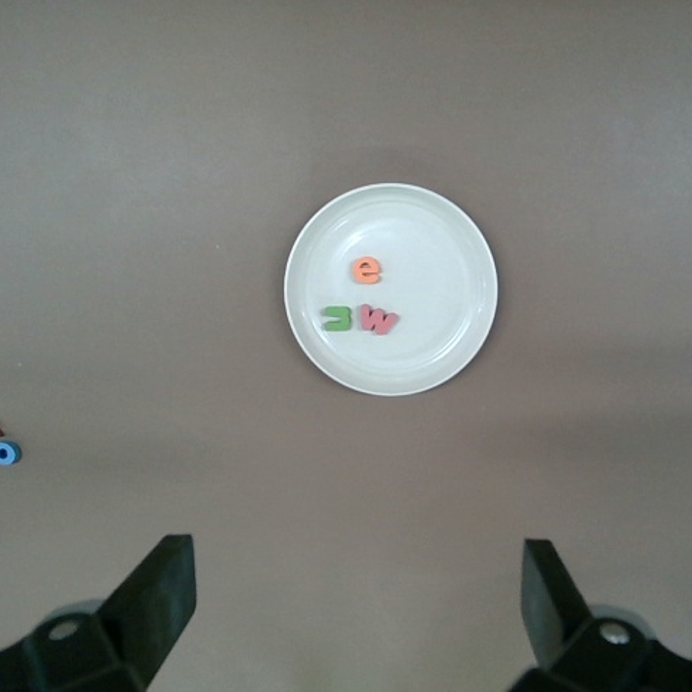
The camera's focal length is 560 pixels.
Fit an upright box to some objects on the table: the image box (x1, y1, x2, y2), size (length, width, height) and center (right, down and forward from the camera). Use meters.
- white plate: [284, 183, 497, 396], [0.194, 0.194, 0.019], [0.042, -0.051, 0.533] m

